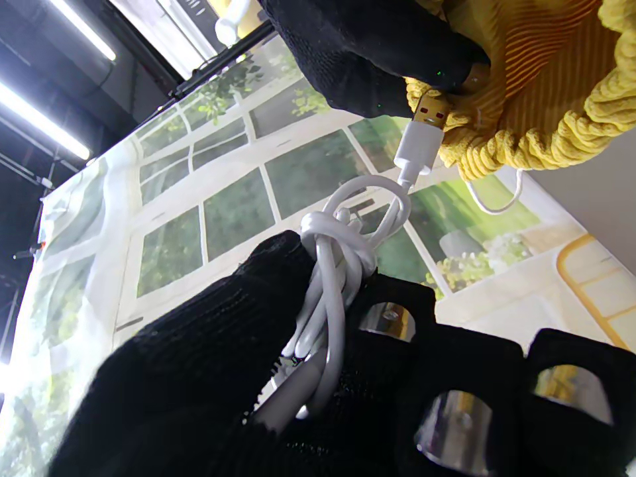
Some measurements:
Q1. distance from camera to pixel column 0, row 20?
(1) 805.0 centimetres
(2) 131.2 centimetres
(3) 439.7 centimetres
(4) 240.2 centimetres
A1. (4) 240.2 centimetres

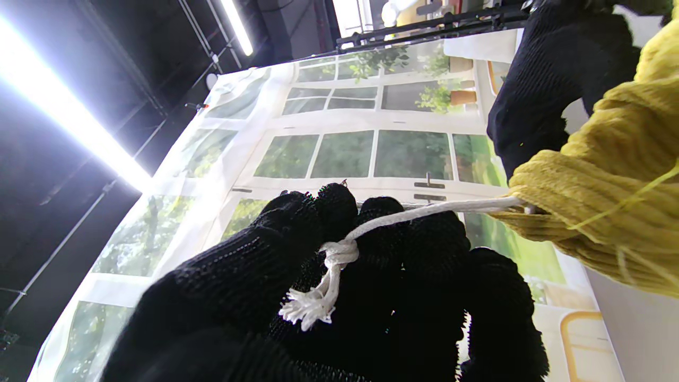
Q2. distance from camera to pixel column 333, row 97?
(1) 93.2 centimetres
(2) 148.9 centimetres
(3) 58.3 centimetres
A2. (1) 93.2 centimetres

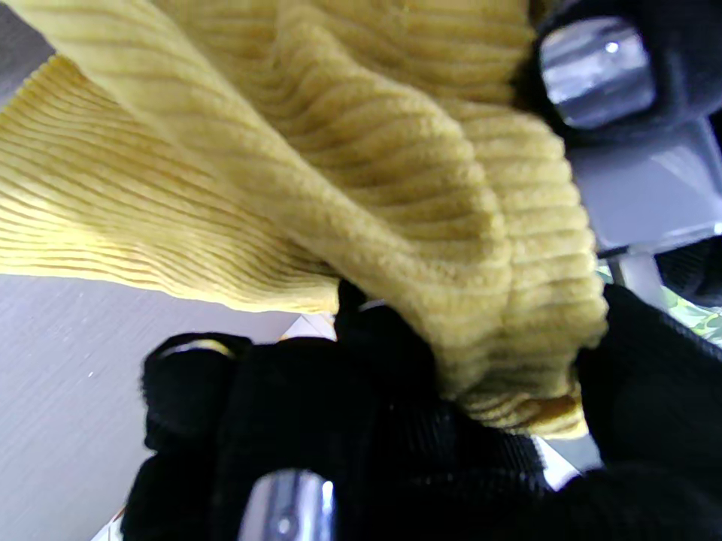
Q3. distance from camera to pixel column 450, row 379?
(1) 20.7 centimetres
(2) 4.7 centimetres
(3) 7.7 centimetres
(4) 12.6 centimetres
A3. (3) 7.7 centimetres

